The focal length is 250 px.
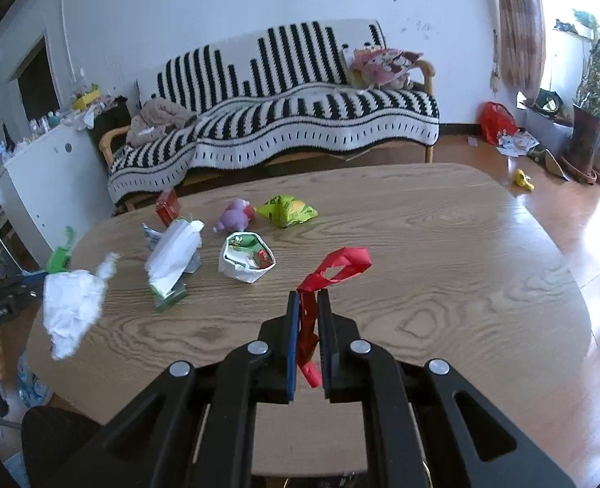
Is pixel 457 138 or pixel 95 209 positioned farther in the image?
pixel 457 138

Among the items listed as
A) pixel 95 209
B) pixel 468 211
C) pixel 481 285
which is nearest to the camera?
pixel 481 285

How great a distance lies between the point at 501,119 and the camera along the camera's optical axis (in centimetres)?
138.5

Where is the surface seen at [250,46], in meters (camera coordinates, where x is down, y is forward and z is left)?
(-1.165, 1.132, 0.305)

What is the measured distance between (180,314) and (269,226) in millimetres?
210

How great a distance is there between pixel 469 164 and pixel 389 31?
1.079m

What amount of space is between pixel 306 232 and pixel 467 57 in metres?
2.102

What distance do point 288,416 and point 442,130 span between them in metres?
2.195

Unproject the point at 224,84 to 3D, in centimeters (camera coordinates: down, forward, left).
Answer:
(-93.2, 121.9, 45.1)

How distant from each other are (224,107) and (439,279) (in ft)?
4.638

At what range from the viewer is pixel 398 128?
3.049ft

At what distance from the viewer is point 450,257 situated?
0.319 meters

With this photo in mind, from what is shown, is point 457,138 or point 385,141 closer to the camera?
point 385,141

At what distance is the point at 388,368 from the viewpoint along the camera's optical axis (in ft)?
0.199

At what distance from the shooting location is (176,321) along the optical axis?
0.317 m

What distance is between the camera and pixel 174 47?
112.8cm

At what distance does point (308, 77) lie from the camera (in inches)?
47.70

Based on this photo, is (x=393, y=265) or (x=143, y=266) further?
(x=143, y=266)

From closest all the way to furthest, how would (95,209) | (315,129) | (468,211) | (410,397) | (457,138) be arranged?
(410,397) → (468,211) → (315,129) → (95,209) → (457,138)

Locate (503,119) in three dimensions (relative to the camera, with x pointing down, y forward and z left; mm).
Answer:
(-1027, 1377, -1685)

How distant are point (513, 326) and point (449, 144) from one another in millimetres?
1871

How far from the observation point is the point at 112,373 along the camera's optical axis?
0.257 meters

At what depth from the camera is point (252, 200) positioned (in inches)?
20.05
